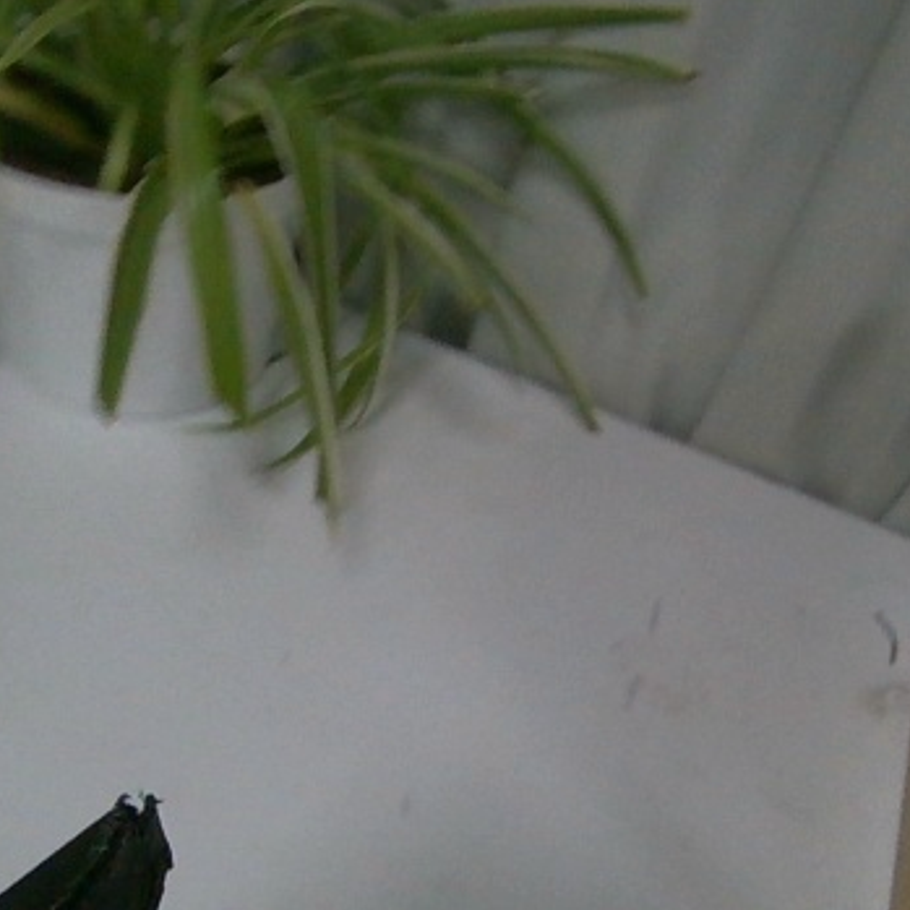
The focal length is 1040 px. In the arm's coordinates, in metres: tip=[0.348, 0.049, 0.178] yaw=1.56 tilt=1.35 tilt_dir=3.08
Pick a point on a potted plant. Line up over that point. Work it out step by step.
Potted plant: at (160, 189)
Going straight down, the gripper lands: below the image
Error right in the image ~ -0.104 m
Error up in the image ~ 0.316 m
Image right, in the arm's axes = (cos(yaw), sin(yaw)) = (cos(1.56), sin(1.56)) = (0.011, 1.000)
Image up, in the arm's axes = (-sin(yaw), cos(yaw)) = (-1.000, 0.011)
Move = error right * image right + error up * image up = -0.104 * (0.011, 1.000) + 0.316 * (-1.000, 0.011) = (-0.317, -0.101) m
New position = tip + move = (0.348, 0.049) + (-0.317, -0.101) = (0.031, -0.052) m
Distance to move = sqrt((-0.317)**2 + (-0.101)**2) = 0.333 m
Lined up before the move (within 0.02 m)? 0.333 >= 0.02, so no
